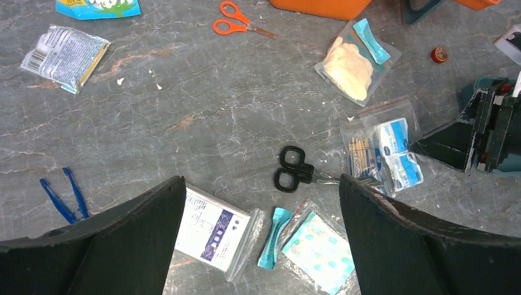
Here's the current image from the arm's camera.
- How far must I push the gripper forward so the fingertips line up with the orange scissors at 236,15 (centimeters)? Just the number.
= 31
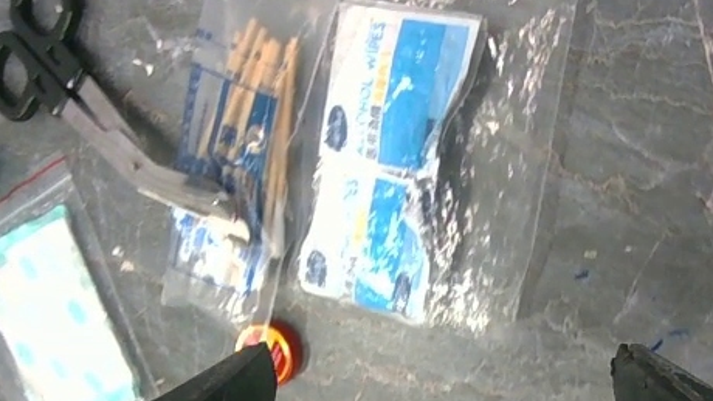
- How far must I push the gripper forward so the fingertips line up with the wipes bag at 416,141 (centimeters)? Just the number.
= 9
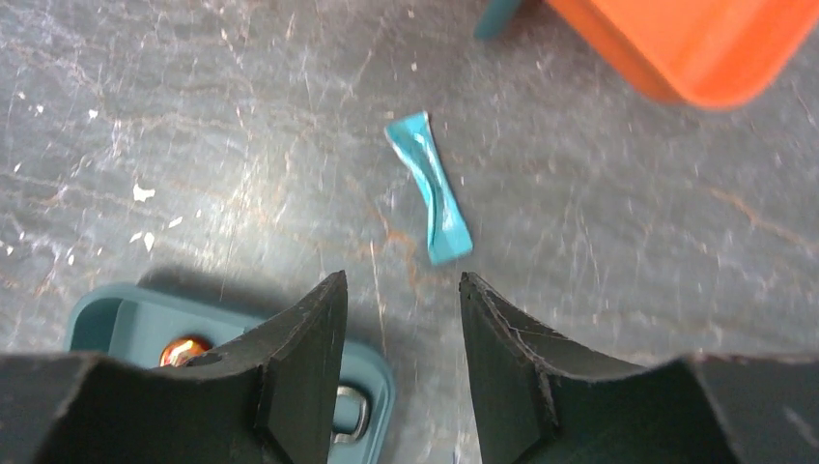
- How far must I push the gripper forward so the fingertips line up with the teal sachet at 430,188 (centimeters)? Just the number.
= 7
